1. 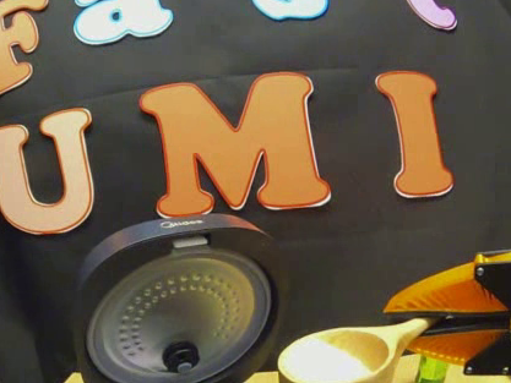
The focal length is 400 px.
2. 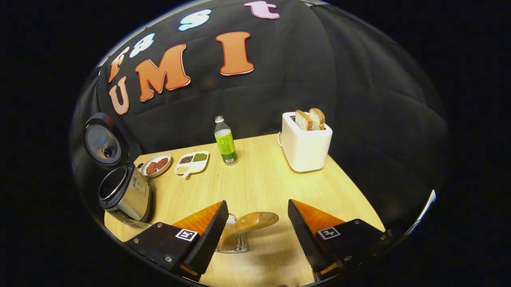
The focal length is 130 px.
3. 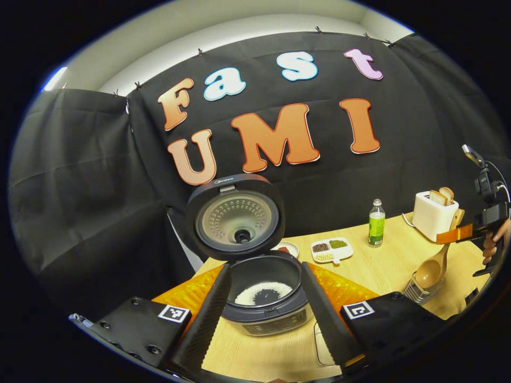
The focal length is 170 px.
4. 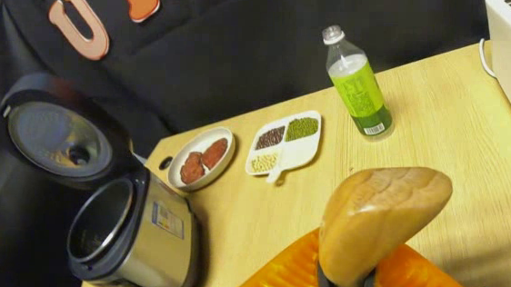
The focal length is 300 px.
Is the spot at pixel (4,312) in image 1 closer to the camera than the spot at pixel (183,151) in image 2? No.
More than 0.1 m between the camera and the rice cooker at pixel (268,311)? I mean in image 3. Yes.
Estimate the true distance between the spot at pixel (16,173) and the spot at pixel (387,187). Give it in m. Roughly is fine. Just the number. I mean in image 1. 0.86
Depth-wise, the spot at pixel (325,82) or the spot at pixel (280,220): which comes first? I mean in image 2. spot at pixel (280,220)
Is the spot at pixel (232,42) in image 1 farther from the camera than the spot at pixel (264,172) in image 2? Yes.
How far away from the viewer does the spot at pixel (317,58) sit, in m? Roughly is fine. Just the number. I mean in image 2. 0.49
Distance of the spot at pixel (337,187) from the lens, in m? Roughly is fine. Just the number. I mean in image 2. 0.32
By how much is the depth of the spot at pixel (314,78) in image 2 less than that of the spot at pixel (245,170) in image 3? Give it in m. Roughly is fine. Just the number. 0.24
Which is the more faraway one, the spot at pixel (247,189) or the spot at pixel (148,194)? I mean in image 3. spot at pixel (148,194)
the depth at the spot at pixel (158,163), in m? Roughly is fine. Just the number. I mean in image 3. 0.98
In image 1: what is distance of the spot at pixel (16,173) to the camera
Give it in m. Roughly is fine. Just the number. 0.81
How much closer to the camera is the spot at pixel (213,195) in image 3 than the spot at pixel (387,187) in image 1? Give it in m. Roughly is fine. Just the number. 0.49
